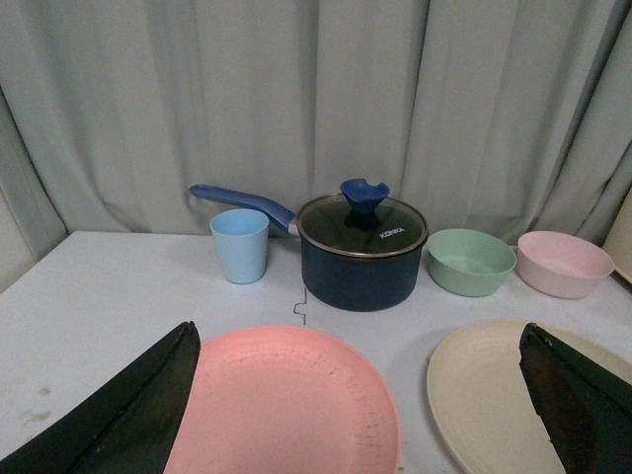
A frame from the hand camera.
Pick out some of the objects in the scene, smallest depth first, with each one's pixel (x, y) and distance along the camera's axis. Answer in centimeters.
pink plate: [264, 399], 38.5 cm
gray curtain: [506, 119], 52.6 cm
light blue cup: [240, 235], 55.8 cm
dark blue saucepan: [227, 196], 56.3 cm
green bowl: [462, 262], 59.9 cm
pink bowl: [554, 264], 60.3 cm

